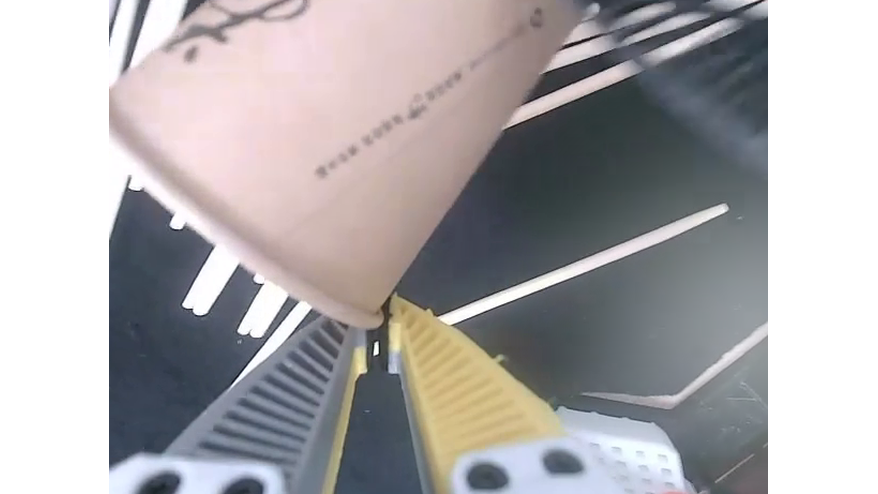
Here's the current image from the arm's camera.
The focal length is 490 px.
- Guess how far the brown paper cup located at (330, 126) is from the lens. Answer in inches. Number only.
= 3.5
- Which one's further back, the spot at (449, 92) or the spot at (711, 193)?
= spot at (711, 193)
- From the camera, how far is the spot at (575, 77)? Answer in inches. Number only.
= 7.5
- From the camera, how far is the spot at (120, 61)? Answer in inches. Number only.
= 7.6
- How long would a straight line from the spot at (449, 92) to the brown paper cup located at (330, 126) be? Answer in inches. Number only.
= 1.0
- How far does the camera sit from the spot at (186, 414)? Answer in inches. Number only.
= 9.8
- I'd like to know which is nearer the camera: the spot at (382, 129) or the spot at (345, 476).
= spot at (382, 129)
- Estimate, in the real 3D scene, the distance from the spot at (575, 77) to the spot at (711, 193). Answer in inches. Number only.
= 2.9
